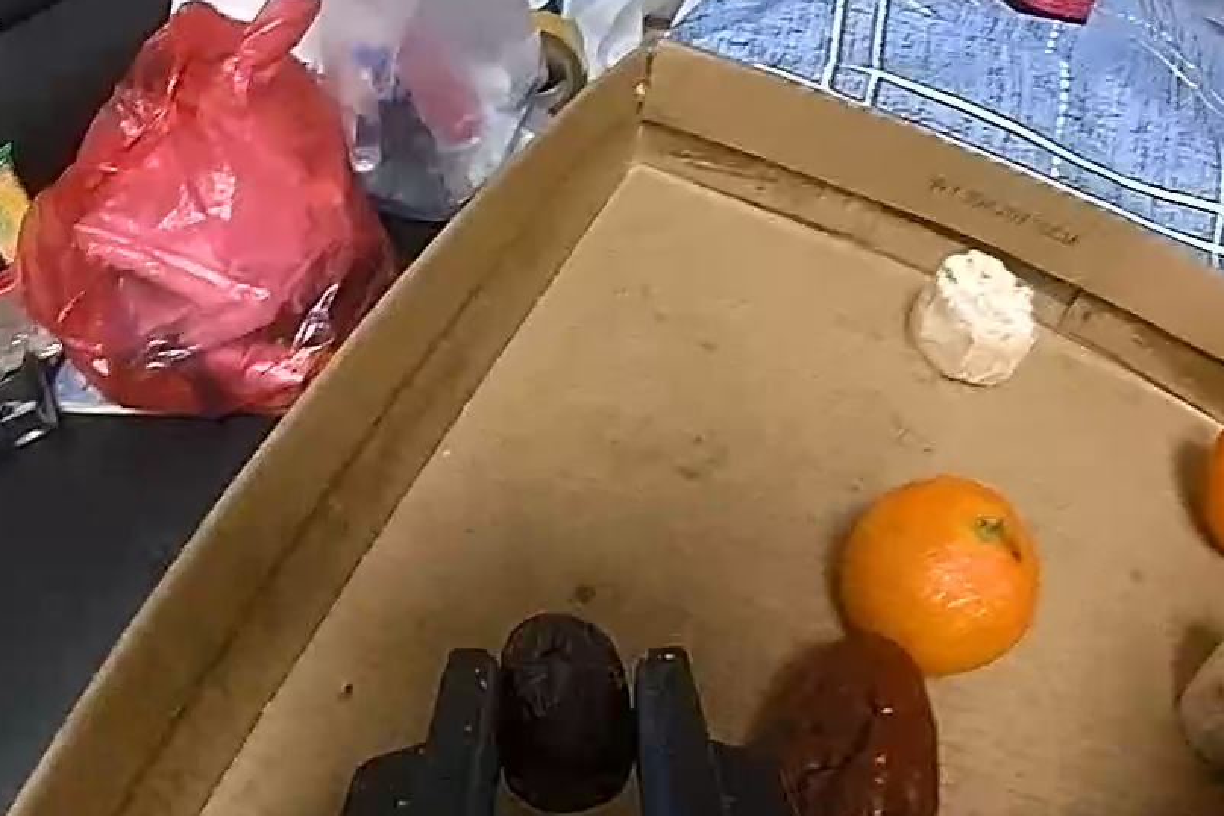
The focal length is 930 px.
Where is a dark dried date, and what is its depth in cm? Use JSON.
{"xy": [561, 712], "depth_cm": 11.3}
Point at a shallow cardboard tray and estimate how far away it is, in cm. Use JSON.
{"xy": [331, 473], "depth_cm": 14.8}
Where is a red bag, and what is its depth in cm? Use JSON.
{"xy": [194, 246], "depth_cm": 51.7}
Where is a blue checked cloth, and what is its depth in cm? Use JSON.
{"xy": [1104, 94], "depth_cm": 28.9}
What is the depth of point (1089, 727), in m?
0.156
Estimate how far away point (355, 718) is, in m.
0.145
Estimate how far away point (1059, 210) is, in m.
0.210
